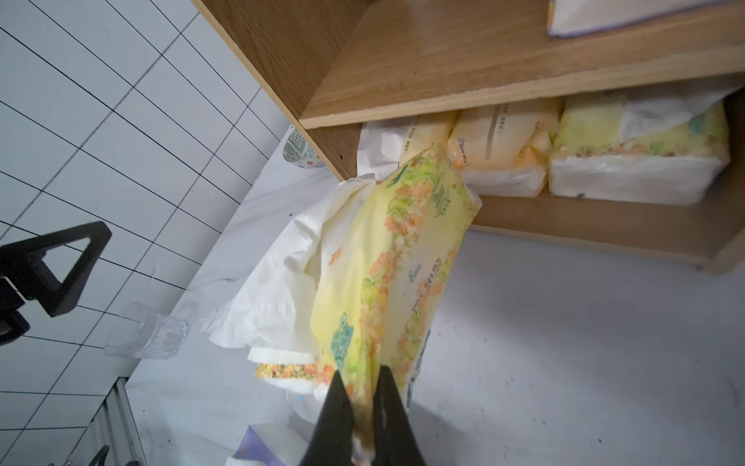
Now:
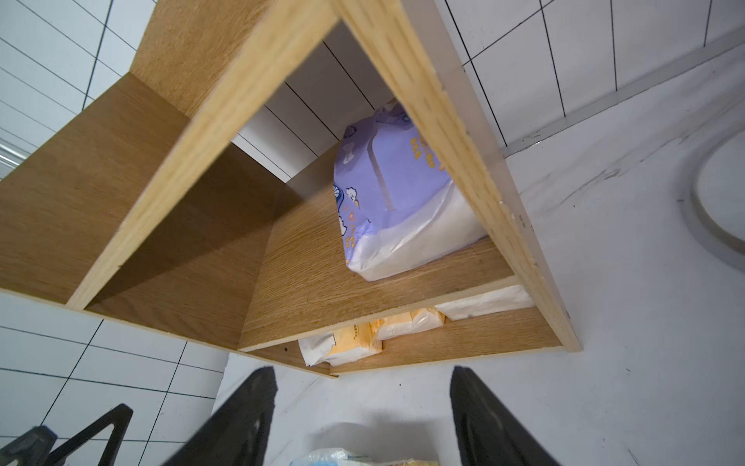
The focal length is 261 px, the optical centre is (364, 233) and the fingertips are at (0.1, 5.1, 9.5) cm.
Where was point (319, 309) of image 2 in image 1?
[435, 80]
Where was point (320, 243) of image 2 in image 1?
[450, 13]
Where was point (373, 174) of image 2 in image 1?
out of view
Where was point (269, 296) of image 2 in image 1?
[352, 72]
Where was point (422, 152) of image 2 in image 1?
out of view
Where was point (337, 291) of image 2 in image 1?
[472, 60]
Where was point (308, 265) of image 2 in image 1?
[424, 37]
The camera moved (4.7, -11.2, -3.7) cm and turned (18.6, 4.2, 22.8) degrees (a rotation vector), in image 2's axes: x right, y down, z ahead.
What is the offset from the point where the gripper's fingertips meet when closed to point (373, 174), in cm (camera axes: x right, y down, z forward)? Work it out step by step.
In image 1: out of view, so can't triangulate
Estimated depth ≈ 18.6 cm
Right of the camera ≈ 0.6 cm
Down from the camera ≈ -3.9 cm
Offset = (right, down, depth) - fingertips = (0.6, -3.9, 18.6) - (0.1, 5.1, 9.5) = (0.5, -9.0, 9.1) cm
Would closing now pinch that exact spot? no
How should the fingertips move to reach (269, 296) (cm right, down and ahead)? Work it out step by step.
In image 1: (352, 72)
Lens distortion: small, but non-square pixels can throw off triangulation
Estimated depth ≈ 31.7 cm
Right of the camera ≈ -11.5 cm
Down from the camera ≈ 7.1 cm
Offset = (right, down, depth) - fingertips = (-11.5, 7.1, 31.7) - (0.1, 5.1, 9.5) = (-11.6, 2.0, 22.2) cm
Would closing now pinch that exact spot? no
